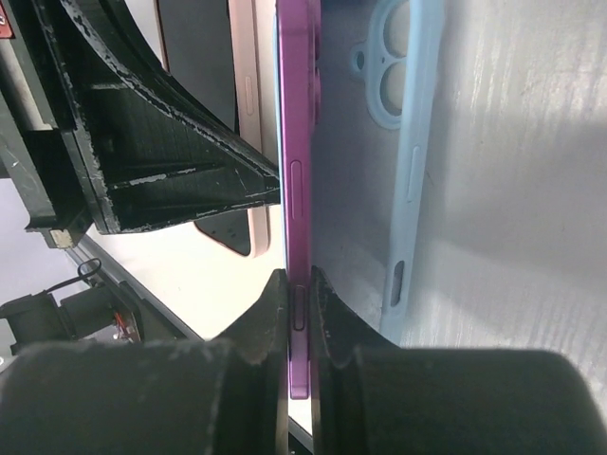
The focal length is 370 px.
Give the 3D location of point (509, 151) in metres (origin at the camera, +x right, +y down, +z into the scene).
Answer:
(0.062, -0.024, 0.110)

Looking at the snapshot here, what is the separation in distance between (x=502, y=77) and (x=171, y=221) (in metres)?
0.139

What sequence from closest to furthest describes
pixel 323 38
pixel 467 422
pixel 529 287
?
pixel 467 422, pixel 529 287, pixel 323 38

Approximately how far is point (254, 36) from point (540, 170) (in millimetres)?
131

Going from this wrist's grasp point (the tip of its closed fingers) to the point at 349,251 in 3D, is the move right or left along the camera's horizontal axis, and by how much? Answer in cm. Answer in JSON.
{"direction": "right", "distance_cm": 2.2}

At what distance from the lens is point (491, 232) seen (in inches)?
4.80

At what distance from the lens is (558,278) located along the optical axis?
0.112 metres

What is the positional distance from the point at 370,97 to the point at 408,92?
0.056ft

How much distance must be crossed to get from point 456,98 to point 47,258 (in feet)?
2.859

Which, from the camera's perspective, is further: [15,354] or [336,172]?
[15,354]

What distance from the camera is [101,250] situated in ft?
1.833

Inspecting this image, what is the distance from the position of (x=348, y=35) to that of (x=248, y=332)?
0.366 ft

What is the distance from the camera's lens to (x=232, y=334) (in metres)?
0.083

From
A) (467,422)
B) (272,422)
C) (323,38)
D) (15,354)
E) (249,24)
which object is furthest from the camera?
(15,354)

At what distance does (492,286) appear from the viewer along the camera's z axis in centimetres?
12.8

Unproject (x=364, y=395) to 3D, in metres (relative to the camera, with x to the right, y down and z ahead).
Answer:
(0.005, 0.015, 0.033)

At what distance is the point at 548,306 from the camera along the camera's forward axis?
4.58 inches

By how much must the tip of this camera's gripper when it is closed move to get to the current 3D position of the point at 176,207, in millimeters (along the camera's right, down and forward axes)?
(-58, -29, 22)

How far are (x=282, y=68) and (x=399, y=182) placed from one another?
0.063 metres

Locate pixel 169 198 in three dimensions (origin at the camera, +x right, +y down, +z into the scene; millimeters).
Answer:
(-62, -16, 169)

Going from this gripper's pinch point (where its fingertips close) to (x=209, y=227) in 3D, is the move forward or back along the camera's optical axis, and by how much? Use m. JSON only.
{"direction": "forward", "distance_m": 0.093}

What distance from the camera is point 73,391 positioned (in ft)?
0.104

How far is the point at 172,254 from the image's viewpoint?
1.109 ft

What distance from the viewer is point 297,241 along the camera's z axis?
0.112m

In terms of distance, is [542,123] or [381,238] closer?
[542,123]

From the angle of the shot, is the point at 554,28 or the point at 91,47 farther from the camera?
the point at 91,47

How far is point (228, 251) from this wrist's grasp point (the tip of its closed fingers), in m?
0.119
